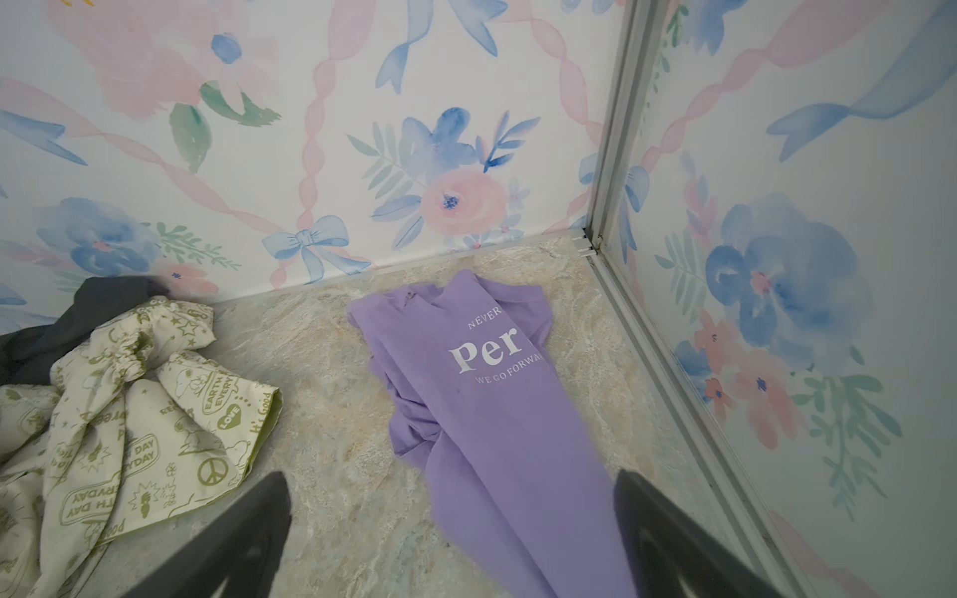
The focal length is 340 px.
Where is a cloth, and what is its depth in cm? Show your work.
Location: (492, 414)
Edges: (424, 475), (580, 418)
Size in the image = sqrt((580 - 424)^2 + (475 - 418)^2) = 166 px
Real size: about 17.6 cm
Depth = focal length * real size / size in the image = 340 * 17.6 / 166 = 36.0 cm
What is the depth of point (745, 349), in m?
0.353
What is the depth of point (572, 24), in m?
0.406
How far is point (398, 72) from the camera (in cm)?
42.0
